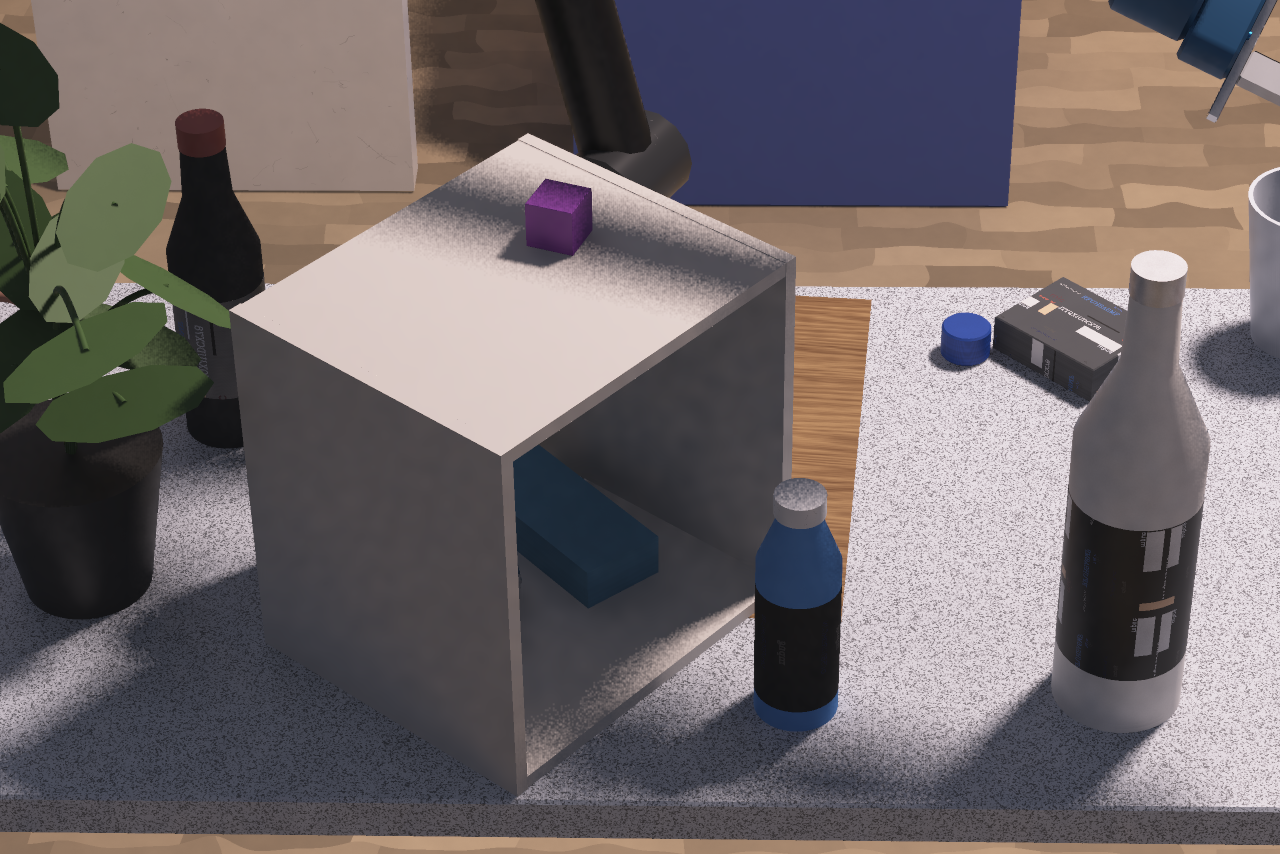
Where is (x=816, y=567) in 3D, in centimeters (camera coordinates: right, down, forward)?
(9.9, 7.9, 178.0)

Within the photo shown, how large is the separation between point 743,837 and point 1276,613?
367mm

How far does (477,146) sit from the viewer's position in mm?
3841

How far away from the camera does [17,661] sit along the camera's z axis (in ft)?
6.251

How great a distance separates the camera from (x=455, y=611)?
69.22 inches

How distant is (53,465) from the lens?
1.895 meters

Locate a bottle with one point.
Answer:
[1133, 521]

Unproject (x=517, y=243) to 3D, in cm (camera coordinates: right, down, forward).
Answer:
(-7.0, -10.5, 182.2)

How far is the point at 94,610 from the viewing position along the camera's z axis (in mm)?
1932

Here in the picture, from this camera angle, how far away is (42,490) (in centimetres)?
187.6

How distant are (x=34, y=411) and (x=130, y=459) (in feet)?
0.268

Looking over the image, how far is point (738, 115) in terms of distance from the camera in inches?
143.69

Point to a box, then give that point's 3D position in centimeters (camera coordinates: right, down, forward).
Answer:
(1064, 335), at (28.3, -6.1, 211.8)

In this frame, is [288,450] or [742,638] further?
[742,638]

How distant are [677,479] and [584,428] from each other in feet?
0.254

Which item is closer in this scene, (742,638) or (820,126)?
(742,638)

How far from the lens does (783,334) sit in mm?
1832

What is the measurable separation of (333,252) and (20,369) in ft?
0.783

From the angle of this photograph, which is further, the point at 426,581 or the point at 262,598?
the point at 262,598
